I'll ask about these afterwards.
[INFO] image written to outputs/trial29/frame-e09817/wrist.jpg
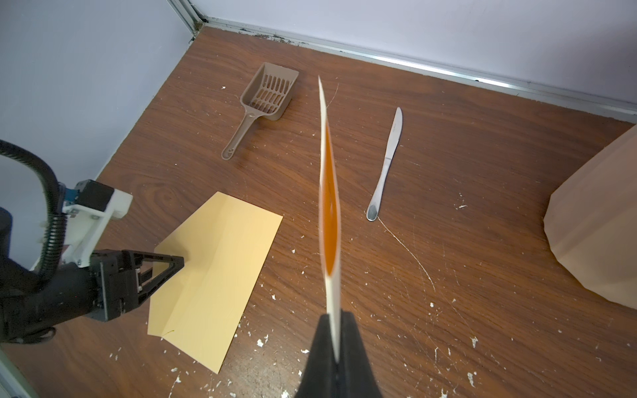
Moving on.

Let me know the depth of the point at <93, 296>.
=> Approx. 257 mm
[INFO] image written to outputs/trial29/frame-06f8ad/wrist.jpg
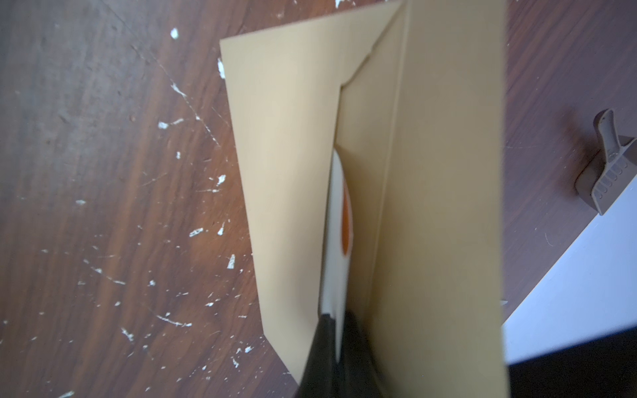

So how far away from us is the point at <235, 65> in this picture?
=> Approx. 128 mm
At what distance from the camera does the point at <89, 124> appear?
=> Approx. 111 mm
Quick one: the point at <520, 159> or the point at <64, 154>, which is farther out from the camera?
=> The point at <520, 159>
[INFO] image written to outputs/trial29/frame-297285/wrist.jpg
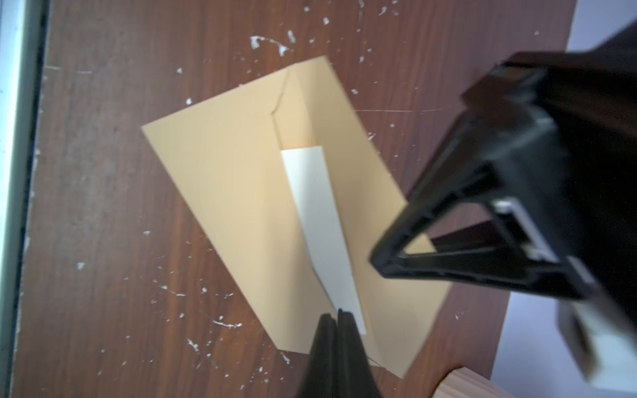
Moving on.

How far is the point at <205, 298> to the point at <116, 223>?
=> Approx. 91 mm
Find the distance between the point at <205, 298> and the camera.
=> Approx. 203 mm
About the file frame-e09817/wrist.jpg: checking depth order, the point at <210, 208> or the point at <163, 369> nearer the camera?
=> The point at <163, 369>
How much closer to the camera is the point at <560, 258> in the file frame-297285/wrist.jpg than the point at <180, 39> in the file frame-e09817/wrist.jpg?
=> 509 mm
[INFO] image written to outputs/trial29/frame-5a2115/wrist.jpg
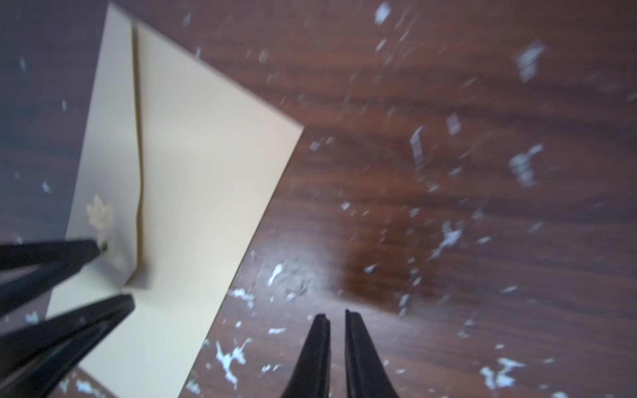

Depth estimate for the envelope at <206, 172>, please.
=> Approx. 133 mm
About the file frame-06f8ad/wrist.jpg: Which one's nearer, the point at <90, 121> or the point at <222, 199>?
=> The point at <90, 121>
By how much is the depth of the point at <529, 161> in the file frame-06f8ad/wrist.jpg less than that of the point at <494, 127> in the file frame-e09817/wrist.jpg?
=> 111 mm
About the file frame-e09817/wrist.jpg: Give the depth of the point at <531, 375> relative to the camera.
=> Approx. 263 mm
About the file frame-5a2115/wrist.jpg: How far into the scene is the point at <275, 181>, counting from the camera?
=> Approx. 126 mm
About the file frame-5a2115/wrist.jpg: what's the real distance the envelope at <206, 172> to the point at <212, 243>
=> Approx. 40 mm
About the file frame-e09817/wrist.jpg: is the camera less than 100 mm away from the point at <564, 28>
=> No
